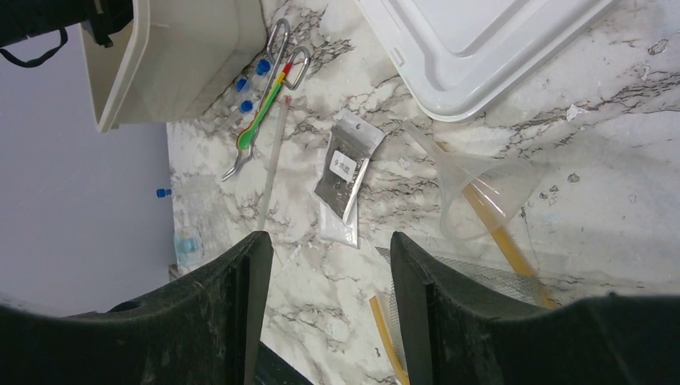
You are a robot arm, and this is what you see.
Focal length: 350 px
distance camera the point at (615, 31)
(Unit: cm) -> Looks like 17.7 centimeters.
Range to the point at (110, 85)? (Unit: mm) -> The camera is 516 millimeters from the point at (110, 85).
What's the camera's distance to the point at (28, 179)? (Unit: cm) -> About 61.6 centimeters from the camera.
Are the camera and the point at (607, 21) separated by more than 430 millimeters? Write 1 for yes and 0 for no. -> 0
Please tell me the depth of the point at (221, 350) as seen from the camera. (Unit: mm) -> The depth is 88 millimeters.
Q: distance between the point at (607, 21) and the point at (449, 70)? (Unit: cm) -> It comes to 8.7 centimeters.
